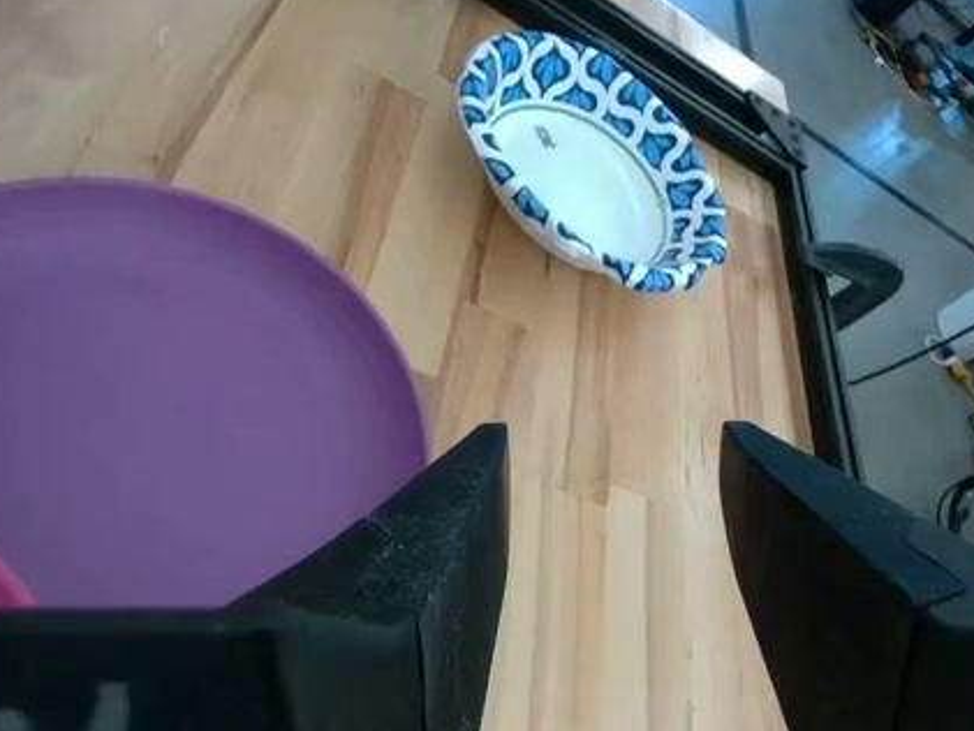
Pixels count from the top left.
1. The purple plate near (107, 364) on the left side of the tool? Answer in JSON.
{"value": true}
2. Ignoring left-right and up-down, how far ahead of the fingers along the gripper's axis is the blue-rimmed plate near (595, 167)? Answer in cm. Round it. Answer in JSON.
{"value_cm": 39}
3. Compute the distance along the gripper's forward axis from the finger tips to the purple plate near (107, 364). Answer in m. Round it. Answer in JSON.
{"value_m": 0.14}
